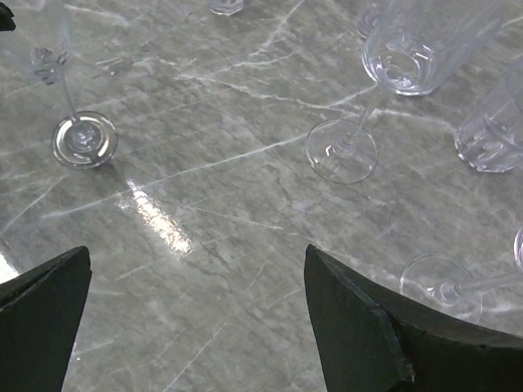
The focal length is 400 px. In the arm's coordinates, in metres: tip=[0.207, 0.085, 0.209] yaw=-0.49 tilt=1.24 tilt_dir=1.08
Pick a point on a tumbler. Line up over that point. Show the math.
Tumbler: at (488, 136)
Spot straight below the gripper: (201, 315)
Offset right in the picture ≈ 0.268 m
Offset up in the picture ≈ 0.161 m
Picture right, in the arm's axes = (cos(yaw), sin(yaw)) = (cos(-0.49), sin(-0.49)) = (0.882, -0.471)
Picture up, in the arm's axes = (-sin(yaw), cos(yaw)) = (0.471, 0.882)
Move = offset right × picture right + offset up × picture up = 0.268 × (0.882, -0.471) + 0.161 × (0.471, 0.882) = (0.312, 0.016) m
Target = tip + move = (0.207, 0.085) + (0.312, 0.016) = (0.519, 0.101) m
Length of the move = √(0.312² + 0.016²) = 0.312 m
Already lined up (within 0.02 m)? 0.312 ≥ 0.02, so no
